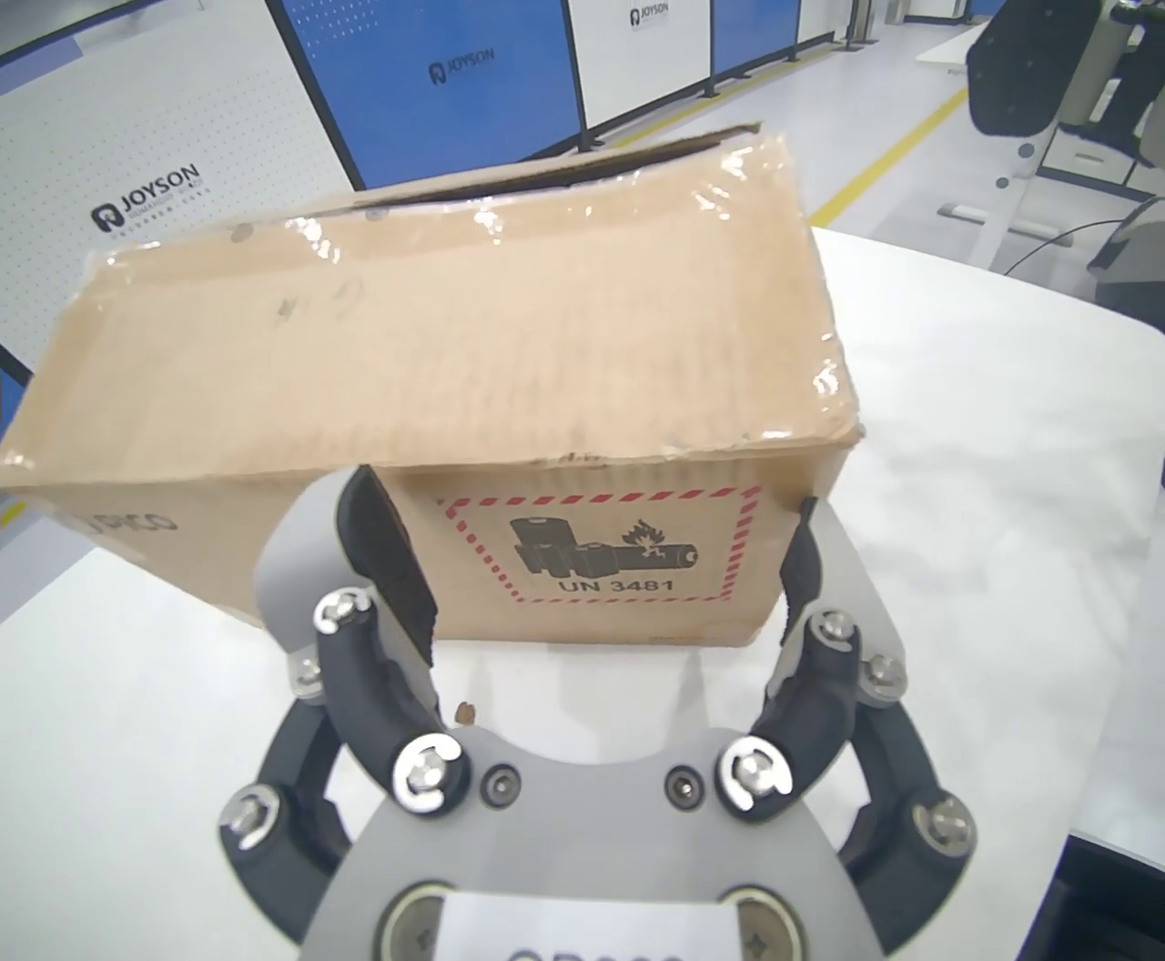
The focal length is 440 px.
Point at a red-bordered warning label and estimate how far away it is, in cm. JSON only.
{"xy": [576, 549], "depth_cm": 14.4}
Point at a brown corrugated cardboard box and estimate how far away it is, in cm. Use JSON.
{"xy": [588, 375], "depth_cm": 11.2}
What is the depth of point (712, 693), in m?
0.216
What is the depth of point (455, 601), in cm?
19.7
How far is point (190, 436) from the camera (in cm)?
12.6
